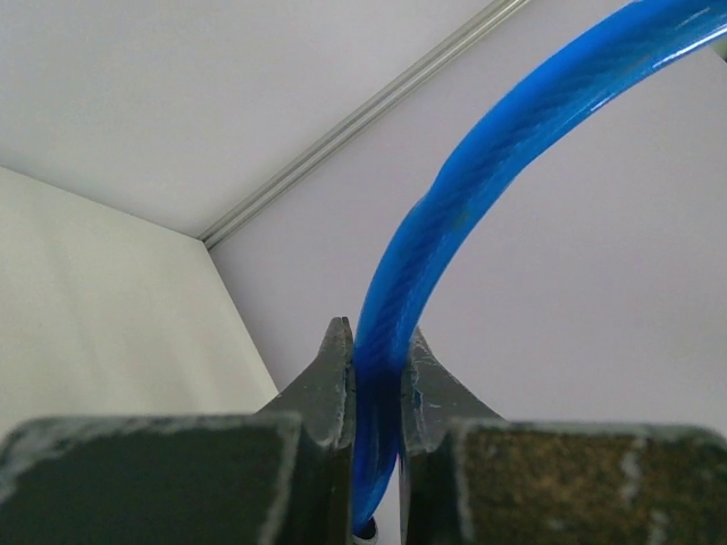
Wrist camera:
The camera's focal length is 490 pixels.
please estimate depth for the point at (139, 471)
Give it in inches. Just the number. 1.3
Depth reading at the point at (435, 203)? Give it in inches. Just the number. 3.4
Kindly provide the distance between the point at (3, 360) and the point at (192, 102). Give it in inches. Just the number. 16.9
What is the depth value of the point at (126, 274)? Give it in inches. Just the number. 28.4
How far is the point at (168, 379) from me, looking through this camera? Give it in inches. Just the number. 25.7
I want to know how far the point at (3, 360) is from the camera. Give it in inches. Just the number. 18.8
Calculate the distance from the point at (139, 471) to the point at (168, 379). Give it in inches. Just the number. 26.6
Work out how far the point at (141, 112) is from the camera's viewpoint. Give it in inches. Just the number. 27.5
